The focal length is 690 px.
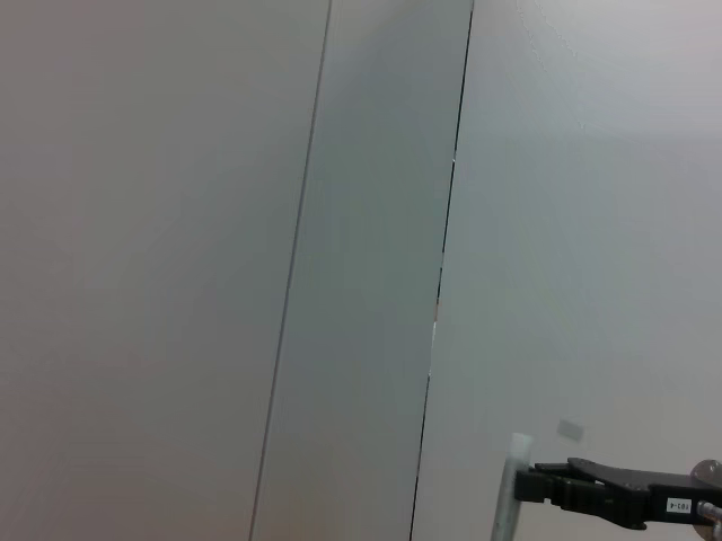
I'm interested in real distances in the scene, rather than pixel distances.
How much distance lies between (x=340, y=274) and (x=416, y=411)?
11.91 inches

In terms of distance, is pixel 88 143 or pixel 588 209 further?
pixel 588 209

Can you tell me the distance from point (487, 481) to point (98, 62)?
2.328ft

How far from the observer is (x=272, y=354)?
2.008ft

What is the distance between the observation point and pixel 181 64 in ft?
1.649

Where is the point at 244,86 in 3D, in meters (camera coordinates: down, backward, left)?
(-0.154, -0.567, 0.089)

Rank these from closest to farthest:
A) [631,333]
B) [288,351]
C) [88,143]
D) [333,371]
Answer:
[88,143], [288,351], [333,371], [631,333]

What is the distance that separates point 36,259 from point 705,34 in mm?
853

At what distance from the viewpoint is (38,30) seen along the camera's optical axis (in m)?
0.402

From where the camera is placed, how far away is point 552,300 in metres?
0.912

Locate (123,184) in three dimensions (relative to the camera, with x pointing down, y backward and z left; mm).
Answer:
(-59, -459, 152)

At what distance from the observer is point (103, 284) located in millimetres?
448

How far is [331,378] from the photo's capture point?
0.708 meters

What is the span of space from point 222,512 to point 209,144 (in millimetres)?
294

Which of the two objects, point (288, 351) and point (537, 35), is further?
point (537, 35)

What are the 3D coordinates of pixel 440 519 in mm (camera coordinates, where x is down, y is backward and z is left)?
(331, -927, -118)

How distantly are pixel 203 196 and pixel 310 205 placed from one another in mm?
153

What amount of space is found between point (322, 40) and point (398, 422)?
47.4 cm

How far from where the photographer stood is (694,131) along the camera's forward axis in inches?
34.41

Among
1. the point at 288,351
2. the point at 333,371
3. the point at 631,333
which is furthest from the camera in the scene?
the point at 631,333

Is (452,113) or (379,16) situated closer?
(379,16)

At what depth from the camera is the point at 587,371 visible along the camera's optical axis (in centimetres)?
87.9

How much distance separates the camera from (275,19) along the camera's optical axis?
60.3 cm
